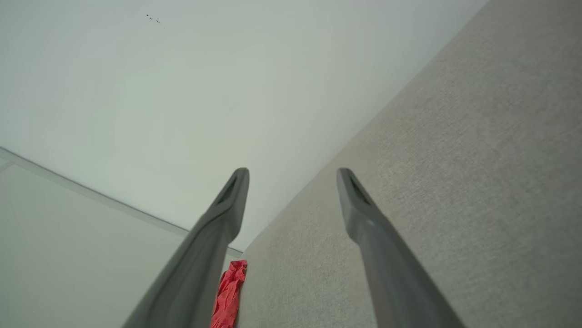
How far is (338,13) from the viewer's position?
1.513 feet

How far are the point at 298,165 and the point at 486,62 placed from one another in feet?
1.705

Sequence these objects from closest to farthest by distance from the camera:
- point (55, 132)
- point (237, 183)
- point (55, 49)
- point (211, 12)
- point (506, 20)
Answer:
point (237, 183), point (506, 20), point (211, 12), point (55, 49), point (55, 132)

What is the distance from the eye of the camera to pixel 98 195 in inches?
36.28

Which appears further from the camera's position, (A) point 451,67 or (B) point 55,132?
(B) point 55,132

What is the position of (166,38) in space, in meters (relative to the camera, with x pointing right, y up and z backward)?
(-0.306, 0.306, -0.542)

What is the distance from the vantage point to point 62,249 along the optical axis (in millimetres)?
741

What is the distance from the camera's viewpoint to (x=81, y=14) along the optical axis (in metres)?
0.534

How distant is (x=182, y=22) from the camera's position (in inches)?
20.35

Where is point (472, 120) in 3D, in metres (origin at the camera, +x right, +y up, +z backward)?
(0.179, 0.041, -0.212)

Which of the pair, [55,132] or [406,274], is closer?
[406,274]

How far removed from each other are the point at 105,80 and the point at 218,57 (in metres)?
0.372

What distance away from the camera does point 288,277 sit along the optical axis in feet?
1.181

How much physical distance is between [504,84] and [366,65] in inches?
13.56

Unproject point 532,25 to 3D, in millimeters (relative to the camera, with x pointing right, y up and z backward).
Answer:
(242, 136, -203)

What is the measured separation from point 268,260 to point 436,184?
0.373 meters

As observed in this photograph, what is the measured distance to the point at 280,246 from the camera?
0.454 m

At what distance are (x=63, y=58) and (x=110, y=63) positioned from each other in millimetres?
155

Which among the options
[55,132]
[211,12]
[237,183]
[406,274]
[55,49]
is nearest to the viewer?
[406,274]

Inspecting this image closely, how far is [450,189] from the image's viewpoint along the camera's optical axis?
7.67 inches

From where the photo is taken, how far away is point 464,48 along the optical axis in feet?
0.924

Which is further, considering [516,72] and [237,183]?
[516,72]

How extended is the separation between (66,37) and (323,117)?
73.5 cm
